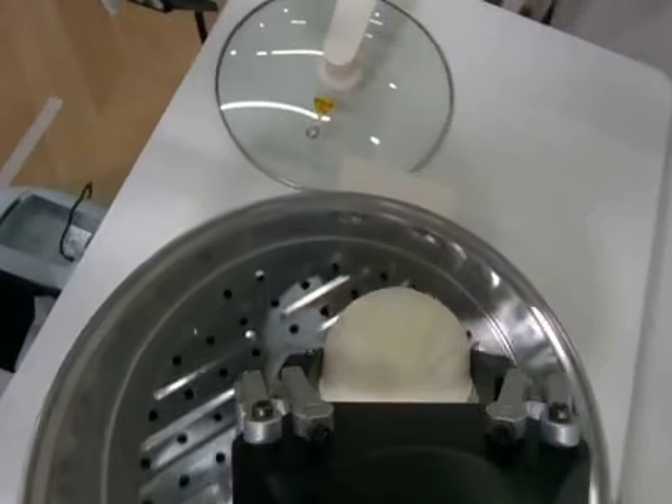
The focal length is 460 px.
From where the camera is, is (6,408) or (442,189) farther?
(6,408)

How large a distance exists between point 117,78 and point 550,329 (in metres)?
1.51

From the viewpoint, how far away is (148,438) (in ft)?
0.95

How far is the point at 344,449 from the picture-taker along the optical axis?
14.1 cm

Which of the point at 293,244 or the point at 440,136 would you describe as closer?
the point at 293,244

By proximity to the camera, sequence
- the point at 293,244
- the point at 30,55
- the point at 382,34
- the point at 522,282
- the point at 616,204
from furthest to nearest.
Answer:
the point at 30,55, the point at 382,34, the point at 616,204, the point at 293,244, the point at 522,282

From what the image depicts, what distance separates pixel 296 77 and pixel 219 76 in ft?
0.30

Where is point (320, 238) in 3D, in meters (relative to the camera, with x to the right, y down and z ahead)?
(-0.010, -0.009, 0.324)

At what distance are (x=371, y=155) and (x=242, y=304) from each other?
0.893ft

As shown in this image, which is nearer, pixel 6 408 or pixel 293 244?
pixel 293 244

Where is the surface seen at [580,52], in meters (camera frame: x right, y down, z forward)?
(0.333, -0.270, 0.589)

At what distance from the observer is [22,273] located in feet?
3.07

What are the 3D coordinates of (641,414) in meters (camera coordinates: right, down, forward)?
(0.318, 0.169, 0.442)

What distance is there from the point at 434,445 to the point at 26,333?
101.6 centimetres

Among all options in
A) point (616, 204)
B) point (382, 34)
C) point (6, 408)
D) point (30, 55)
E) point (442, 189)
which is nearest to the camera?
point (442, 189)

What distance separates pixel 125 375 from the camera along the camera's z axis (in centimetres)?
28.4

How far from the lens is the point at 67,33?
1.46 m

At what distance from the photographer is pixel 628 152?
54.3 centimetres

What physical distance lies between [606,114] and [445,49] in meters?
0.23

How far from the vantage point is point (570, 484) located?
128 millimetres

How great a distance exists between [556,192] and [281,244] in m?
0.37

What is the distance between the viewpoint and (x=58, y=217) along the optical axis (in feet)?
3.61

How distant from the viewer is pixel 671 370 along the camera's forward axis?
427 mm
